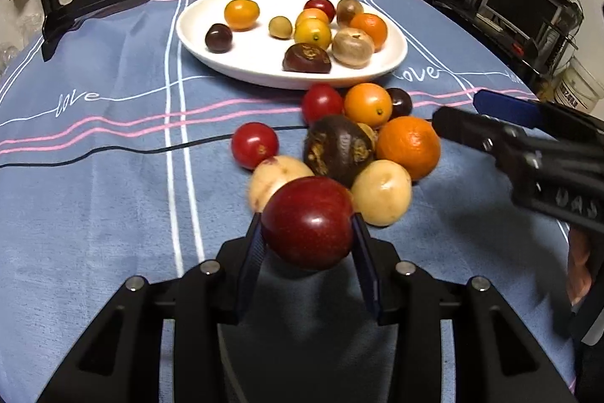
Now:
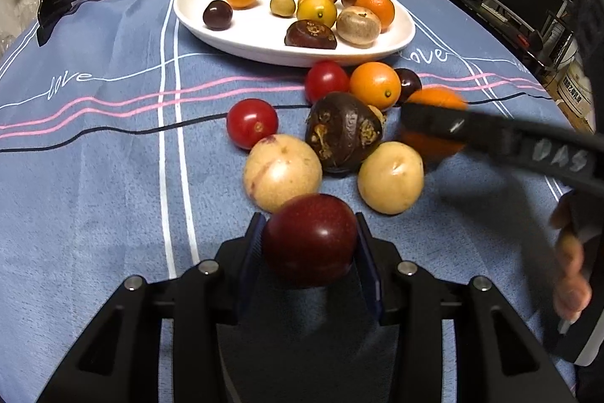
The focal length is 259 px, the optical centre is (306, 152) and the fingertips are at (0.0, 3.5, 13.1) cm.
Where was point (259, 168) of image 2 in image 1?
[262, 187]
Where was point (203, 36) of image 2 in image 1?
[205, 60]
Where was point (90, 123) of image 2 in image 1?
[100, 142]
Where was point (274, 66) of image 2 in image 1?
[273, 89]
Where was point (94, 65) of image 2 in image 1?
[101, 84]
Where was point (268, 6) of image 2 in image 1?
[267, 28]
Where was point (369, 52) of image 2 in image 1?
[362, 74]
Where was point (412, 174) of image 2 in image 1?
[400, 189]
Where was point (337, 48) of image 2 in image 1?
[332, 70]
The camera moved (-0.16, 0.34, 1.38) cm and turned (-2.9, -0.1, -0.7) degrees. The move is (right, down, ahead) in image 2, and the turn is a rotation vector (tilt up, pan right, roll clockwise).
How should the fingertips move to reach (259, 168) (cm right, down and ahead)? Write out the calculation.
Match in image 1: (262, 187)
Lens distortion: small
Corrected for the turn = (262, 187) rotated by (2.9, 0.1, 0.7) degrees = (262, 173)
Disparity in y = 173 - 168 = 5 px, too small to triangulate
Depth: about 11.6 cm
Right of the camera = (x - centre x) * depth / focal length = (259 - 306) * 11.6 / 259 = -2.1 cm
Down from the camera = (y - centre y) * depth / focal length = (168 - 152) * 11.6 / 259 = 0.7 cm
From the fingertips = (right, down, depth) - fingertips = (-2.1, 0.7, 11.6) - (0.0, 3.5, 13.1) = (-2.1, -2.8, -1.5) cm
Would the fingertips close on that exact spot? no
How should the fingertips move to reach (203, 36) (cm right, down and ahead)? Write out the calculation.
Match in image 1: (205, 60)
Lens distortion: too large to triangulate
Depth: about 17.0 cm
Right of the camera: about -7.8 cm
Down from the camera: about -8.7 cm
From the fingertips = (right, down, depth) - fingertips = (-7.8, -8.7, 17.0) - (0.0, 3.5, 13.1) = (-7.8, -12.2, 3.9) cm
Would the fingertips close on that exact spot? no
